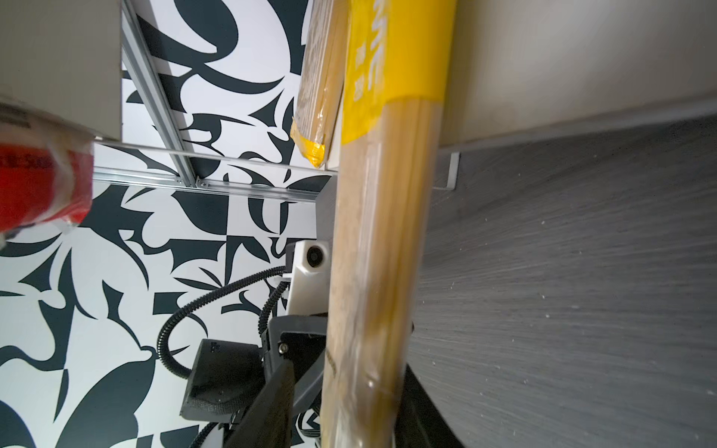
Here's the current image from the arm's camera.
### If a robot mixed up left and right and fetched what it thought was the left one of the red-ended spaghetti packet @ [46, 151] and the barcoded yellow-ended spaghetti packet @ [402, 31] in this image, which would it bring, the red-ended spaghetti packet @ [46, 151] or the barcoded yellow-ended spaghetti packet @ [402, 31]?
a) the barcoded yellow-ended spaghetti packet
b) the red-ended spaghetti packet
a

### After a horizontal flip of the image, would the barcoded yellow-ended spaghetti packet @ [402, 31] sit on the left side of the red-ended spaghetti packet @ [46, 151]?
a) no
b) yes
b

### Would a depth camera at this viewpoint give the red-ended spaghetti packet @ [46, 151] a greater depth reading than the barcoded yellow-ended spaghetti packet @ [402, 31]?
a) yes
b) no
a

